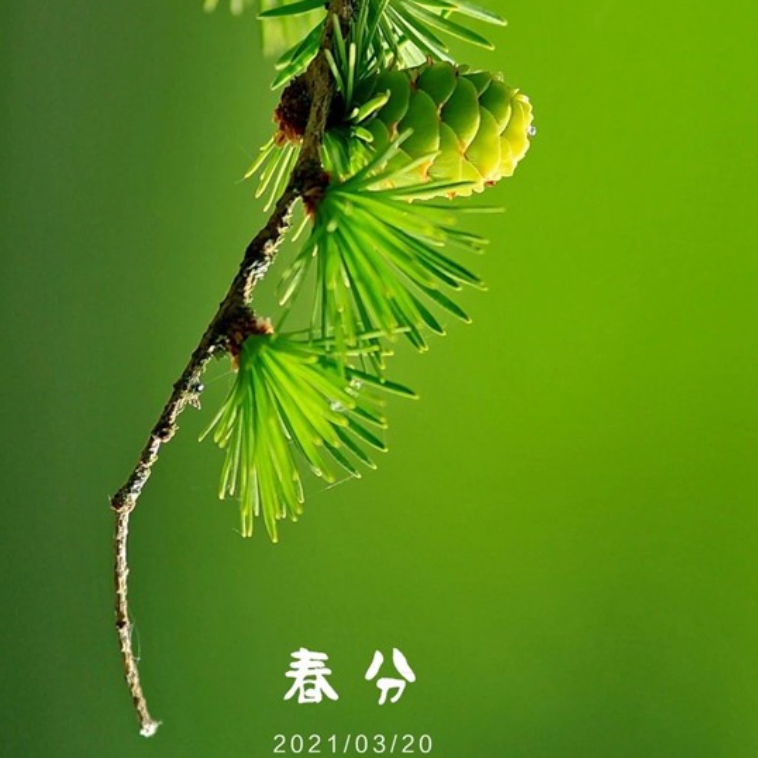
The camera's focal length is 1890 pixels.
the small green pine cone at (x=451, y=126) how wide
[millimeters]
20 millimeters
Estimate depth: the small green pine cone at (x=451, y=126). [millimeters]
317 millimeters
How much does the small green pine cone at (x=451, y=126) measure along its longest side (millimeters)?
28 millimeters
